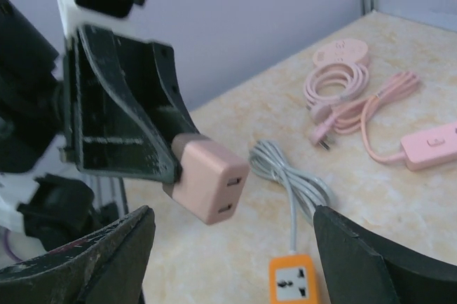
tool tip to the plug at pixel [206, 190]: 1 inch.
